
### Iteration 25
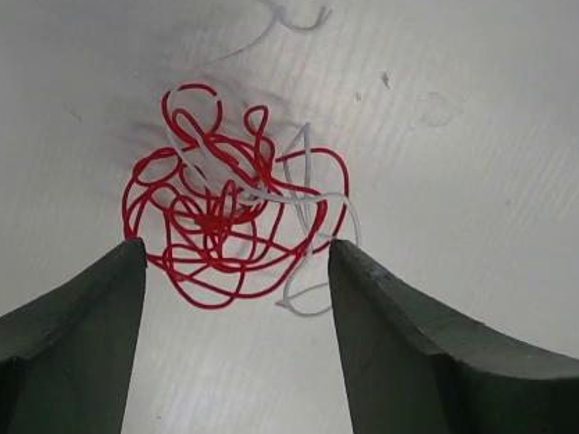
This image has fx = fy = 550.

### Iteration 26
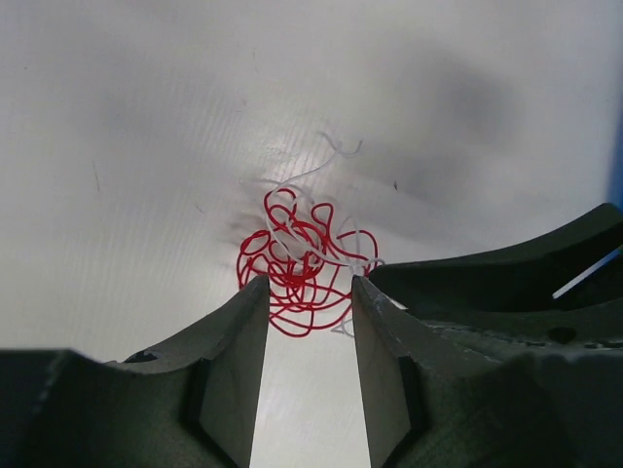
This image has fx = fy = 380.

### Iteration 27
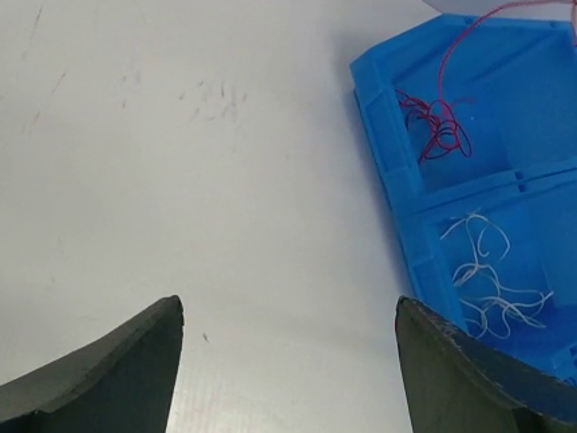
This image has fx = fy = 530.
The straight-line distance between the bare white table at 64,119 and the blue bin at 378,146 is 26 cm.
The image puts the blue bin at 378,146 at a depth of 49 cm.
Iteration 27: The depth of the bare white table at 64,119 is 38 cm.
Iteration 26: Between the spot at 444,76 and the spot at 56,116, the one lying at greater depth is the spot at 444,76.
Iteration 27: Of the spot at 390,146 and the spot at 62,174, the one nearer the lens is the spot at 62,174.
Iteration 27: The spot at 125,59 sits 41 cm from the camera.
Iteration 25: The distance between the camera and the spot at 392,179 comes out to 25 cm.
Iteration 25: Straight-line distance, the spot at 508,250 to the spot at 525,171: 4 cm.
